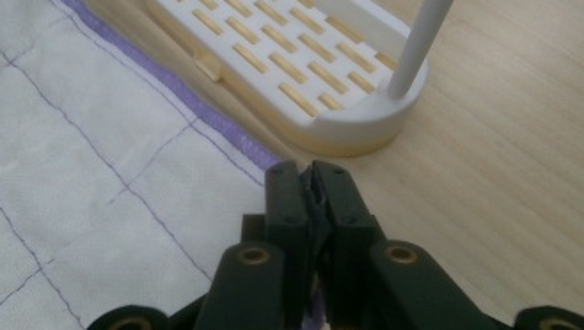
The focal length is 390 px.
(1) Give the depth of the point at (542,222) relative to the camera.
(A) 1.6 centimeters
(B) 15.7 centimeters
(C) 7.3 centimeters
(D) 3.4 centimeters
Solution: B
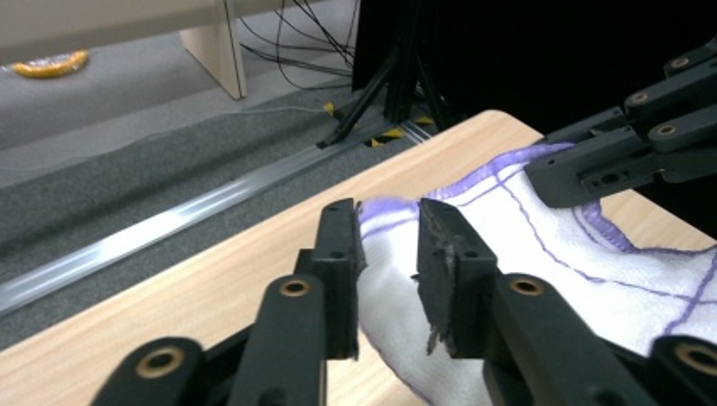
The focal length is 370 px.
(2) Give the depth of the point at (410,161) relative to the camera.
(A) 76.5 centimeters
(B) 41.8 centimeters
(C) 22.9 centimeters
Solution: B
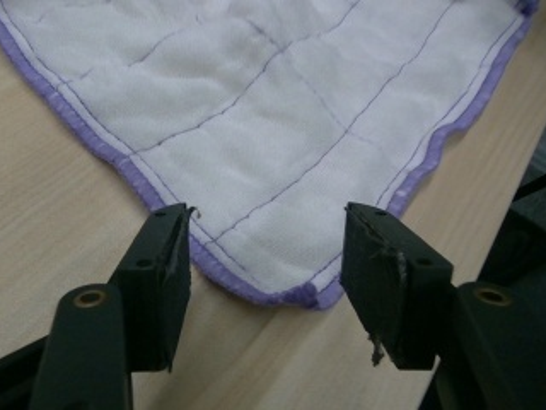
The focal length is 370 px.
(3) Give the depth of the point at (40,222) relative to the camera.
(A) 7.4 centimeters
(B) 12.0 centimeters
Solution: B
